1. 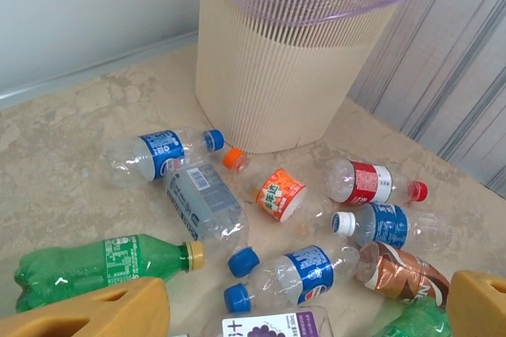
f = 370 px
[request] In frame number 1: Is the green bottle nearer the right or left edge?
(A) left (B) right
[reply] (A)
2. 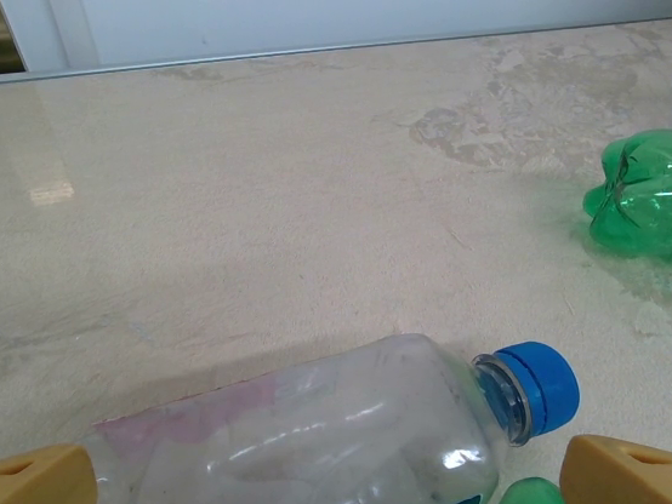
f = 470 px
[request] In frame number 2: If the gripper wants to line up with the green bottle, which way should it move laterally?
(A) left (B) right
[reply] (B)
